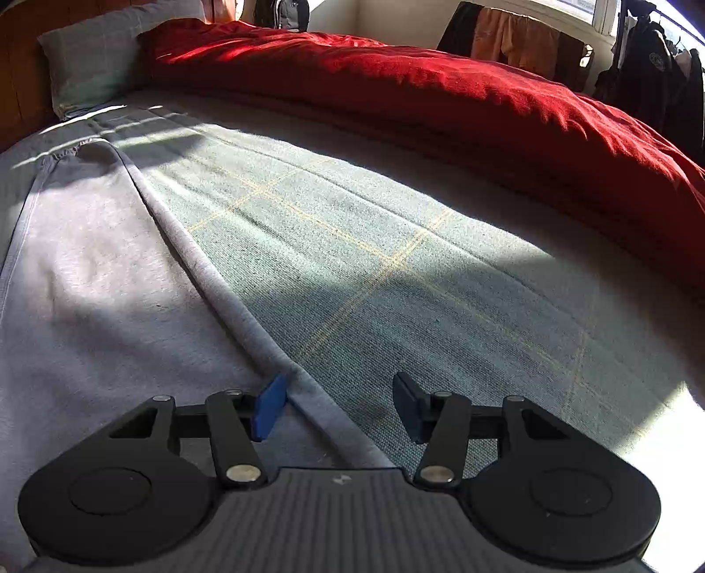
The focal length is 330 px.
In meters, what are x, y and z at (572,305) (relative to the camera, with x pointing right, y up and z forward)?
(0.189, -0.002, 0.220)

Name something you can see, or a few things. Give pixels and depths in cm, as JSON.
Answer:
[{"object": "bed", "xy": [397, 247], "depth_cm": 24.7}]

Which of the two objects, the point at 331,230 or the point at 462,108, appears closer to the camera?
the point at 331,230

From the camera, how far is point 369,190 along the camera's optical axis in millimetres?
304

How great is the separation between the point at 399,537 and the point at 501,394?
0.152 meters

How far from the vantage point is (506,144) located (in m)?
0.322

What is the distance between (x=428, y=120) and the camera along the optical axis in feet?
1.193

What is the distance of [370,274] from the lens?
0.225 meters

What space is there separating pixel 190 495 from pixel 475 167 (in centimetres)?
41.4

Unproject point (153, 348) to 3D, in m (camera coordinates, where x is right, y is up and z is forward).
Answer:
(-0.111, -0.027, 0.169)

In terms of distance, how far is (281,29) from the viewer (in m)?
0.826

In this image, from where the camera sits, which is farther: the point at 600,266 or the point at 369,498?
the point at 600,266

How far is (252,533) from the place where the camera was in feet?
0.132

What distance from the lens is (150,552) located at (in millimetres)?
32

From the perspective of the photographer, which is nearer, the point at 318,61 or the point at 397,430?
the point at 397,430

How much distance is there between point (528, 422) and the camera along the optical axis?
0.075 m

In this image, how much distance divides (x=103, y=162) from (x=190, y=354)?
393mm

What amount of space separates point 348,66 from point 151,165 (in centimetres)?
31.5
